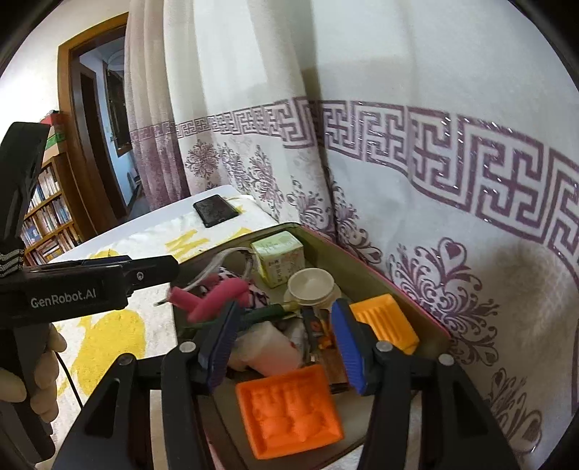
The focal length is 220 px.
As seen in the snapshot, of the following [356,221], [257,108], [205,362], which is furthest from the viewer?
[257,108]

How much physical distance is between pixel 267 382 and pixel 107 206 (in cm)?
211.5

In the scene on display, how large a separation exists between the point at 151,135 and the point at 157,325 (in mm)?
702

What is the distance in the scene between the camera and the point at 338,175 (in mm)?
201

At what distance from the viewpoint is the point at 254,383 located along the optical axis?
4.54 inches

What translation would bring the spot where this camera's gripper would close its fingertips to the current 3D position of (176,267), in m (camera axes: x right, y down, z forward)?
(-0.078, -0.022, 0.015)

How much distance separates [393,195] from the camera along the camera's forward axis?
0.151m

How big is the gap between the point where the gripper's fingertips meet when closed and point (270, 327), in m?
0.038

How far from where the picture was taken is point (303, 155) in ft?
0.646

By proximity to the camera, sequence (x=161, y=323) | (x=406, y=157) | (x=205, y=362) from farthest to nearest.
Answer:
1. (x=161, y=323)
2. (x=406, y=157)
3. (x=205, y=362)

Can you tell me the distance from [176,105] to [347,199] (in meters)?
0.649

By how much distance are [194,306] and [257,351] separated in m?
0.067

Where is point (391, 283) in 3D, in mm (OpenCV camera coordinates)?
(93, 32, 176)

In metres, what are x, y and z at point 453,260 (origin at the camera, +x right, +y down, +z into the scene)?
(0.102, 0.008, 0.106)

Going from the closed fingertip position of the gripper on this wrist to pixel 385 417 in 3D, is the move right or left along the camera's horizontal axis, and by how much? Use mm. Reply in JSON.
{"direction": "right", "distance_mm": 27}

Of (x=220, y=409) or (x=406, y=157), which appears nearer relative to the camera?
(x=406, y=157)

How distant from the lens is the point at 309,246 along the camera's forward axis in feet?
0.931

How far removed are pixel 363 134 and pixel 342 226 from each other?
0.353 feet

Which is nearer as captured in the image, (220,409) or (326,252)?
(220,409)

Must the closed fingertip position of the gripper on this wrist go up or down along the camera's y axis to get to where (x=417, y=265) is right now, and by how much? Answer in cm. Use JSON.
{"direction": "up", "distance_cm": 2.3}

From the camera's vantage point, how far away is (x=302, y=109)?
0.558 feet

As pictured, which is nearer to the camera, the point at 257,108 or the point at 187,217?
the point at 257,108

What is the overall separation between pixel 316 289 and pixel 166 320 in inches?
7.53

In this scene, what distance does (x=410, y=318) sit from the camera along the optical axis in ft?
0.521

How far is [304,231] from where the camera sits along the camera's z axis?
280 mm

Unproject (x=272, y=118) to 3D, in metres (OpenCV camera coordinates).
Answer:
(-0.018, -0.179, 0.272)

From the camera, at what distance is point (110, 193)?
2055mm
